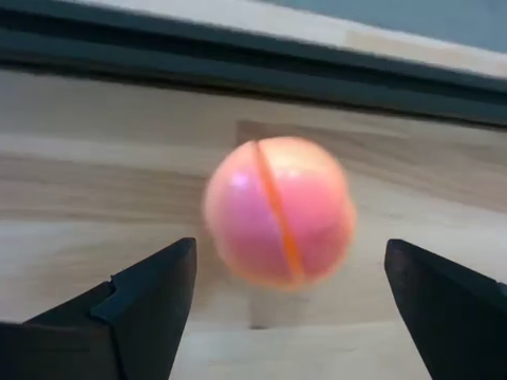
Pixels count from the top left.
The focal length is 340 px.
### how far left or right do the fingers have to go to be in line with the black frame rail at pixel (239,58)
1.9 centimeters to the left

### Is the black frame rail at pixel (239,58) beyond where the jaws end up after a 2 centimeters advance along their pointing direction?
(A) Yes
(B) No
A

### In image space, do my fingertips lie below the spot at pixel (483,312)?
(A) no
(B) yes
A

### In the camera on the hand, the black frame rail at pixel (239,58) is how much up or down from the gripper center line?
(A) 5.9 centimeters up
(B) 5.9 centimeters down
A

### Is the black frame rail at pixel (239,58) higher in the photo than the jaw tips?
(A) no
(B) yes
B

